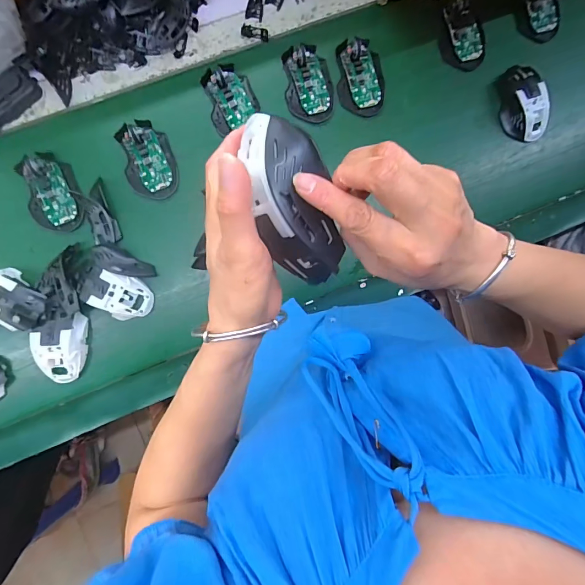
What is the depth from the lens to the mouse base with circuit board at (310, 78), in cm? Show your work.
Opposite edges: (305, 43), (312, 124)
Actual size parallel to the image plane ≈ 12.5 cm
Size in pixels = sqrt((312 - 305)^2 + (124 - 43)^2) = 81 px
Focal length ≈ 380 px
Distance = focal length * actual size / size in pixels = 380 * 12.5 / 81 = 58.6 cm
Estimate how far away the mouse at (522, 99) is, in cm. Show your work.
Opposite edges: (523, 65), (523, 143)
Actual size parallel to the image plane ≈ 12.5 cm
Size in pixels = 143 - 65 = 78 px
Distance = focal length * actual size / size in pixels = 380 * 12.5 / 78 = 60.9 cm
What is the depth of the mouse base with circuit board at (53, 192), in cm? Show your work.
Opposite edges: (38, 152), (66, 232)
Actual size parallel to the image plane ≈ 12.4 cm
Size in pixels = sqrt((66 - 38)^2 + (232 - 152)^2) = 85 px
Distance = focal length * actual size / size in pixels = 380 * 12.4 / 85 = 55.4 cm
